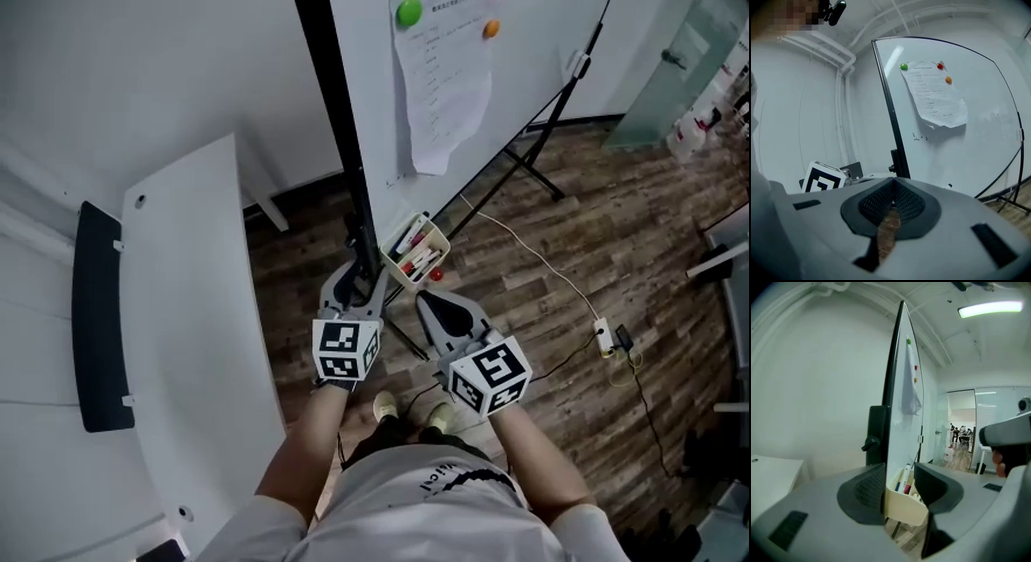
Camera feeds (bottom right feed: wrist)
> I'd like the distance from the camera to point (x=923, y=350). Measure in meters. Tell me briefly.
Point (x=923, y=350) is at a depth of 1.80 m.
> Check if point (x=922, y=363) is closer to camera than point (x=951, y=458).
Yes.
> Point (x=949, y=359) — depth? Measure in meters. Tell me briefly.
Along the camera's viewing axis, point (x=949, y=359) is 1.81 m out.
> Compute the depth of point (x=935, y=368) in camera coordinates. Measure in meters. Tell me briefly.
Looking through the camera, point (x=935, y=368) is about 2.26 m away.
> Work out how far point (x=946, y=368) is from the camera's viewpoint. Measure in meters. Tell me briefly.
The photo places point (x=946, y=368) at a depth of 2.10 m.
